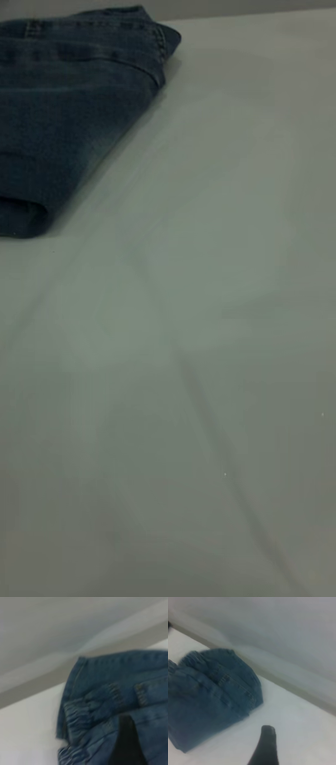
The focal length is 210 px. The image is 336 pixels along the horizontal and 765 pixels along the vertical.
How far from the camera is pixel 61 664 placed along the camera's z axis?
0.455 metres

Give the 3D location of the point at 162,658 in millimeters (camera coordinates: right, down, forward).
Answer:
(159, -46, 427)

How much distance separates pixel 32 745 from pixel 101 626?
27.0cm

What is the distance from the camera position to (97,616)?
1.368ft

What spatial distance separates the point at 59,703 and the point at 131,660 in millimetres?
170

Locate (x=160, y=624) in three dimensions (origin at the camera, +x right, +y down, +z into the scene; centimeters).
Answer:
(16.4, -12.0, 45.5)

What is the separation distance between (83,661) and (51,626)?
93 millimetres

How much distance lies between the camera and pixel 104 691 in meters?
0.423

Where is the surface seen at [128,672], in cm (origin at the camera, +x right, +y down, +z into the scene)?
(8.9, -1.7, 42.5)

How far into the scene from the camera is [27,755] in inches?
16.55

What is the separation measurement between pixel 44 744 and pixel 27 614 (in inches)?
9.54

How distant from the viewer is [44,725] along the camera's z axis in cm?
42.8

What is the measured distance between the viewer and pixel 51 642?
0.430 meters

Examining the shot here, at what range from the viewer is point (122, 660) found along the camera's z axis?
0.433 metres

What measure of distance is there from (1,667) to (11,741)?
146mm

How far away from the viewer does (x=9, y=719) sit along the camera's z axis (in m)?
0.438

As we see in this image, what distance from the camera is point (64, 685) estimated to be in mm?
440

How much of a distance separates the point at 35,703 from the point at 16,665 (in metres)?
0.086
